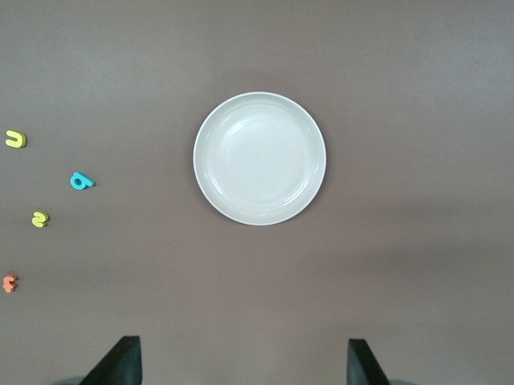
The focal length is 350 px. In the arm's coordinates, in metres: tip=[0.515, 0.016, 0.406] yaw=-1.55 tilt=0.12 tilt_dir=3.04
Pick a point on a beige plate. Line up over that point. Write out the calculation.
Beige plate: pixel (259, 158)
Spot straight below the gripper: (265, 196)
Error right in the picture ≈ -0.008 m
Error up in the picture ≈ 0.059 m
Picture right, in the arm's axes = (cos(yaw), sin(yaw)) = (cos(-1.55), sin(-1.55)) = (0.021, -1.000)
Picture up, in the arm's axes = (-sin(yaw), cos(yaw)) = (1.000, 0.021)
Move = error right × picture right + error up × picture up = -0.008 × (0.021, -1.000) + 0.059 × (1.000, 0.021) = (0.059, 0.009) m
New position = tip + move = (0.515, 0.016) + (0.059, 0.009) = (0.574, 0.025) m
Distance to move = √(0.059² + 0.009²) = 0.060 m
Lined up before the move (within 0.02 m)? 0.060 ≥ 0.02, so no
